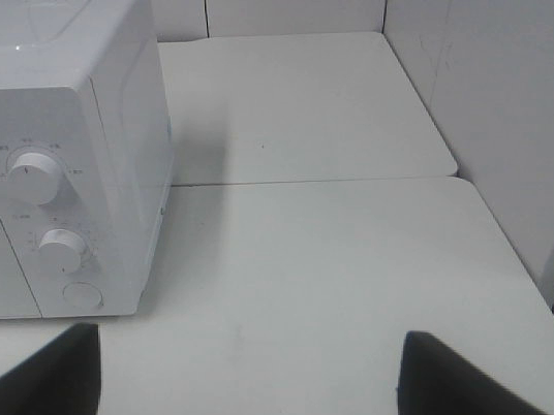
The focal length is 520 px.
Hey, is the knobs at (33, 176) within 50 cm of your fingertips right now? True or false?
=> True.
